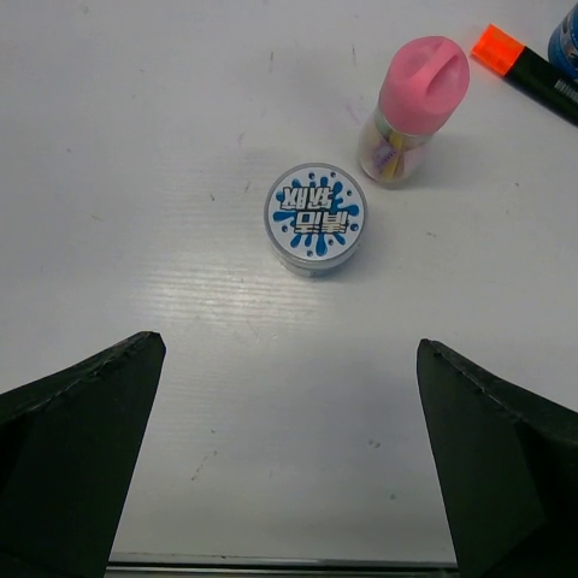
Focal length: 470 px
breadth of the pink bottle at pixel column 424, row 87 - 37 mm
